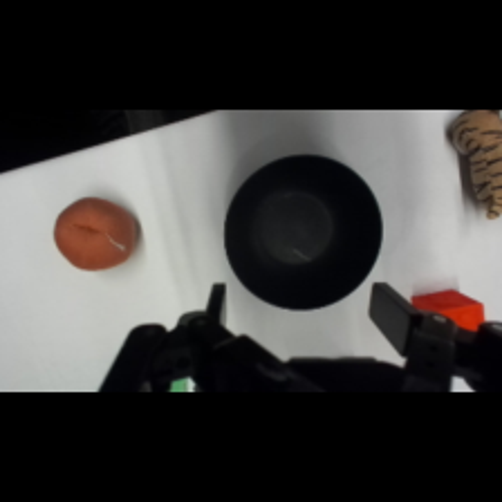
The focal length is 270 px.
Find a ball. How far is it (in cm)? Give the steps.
Location: (97, 231)
Edges: (97, 198), (97, 270)
Span in the image = 270 − 198 = 72 px
Real span ≈ 8.8 cm
Depth = focal length × real span ÷ span in the image = 270 × 8.8 ÷ 72 = 33.0 cm
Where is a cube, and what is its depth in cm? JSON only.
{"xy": [447, 305], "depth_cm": 32.8}
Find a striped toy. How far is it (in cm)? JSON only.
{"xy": [480, 157], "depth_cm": 29.6}
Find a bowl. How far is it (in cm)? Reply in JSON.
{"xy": [303, 231], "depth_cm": 36.4}
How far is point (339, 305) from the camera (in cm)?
38.0
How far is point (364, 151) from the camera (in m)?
0.343
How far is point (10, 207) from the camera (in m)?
0.391
